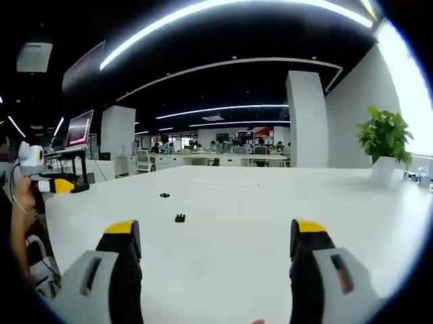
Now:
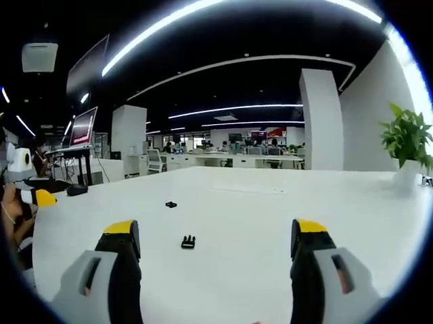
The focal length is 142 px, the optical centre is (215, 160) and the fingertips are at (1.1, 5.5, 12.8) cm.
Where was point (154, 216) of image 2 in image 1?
[151, 209]
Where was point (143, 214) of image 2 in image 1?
[141, 210]
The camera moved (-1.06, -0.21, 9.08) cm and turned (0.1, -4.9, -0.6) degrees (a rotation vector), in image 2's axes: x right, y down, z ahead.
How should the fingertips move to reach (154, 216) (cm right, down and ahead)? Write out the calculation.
Match in image 1: (151, 209)
Lens distortion: too large to triangulate
Estimated depth ≈ 28.8 cm
Right of the camera ≈ -14.1 cm
Down from the camera ≈ 12.8 cm
Offset = (right, down, depth) − fingertips = (-14.1, 12.8, 28.8) − (1.1, 5.5, 12.8) = (-15.2, 7.3, 16.0) cm
Between the fingers? no
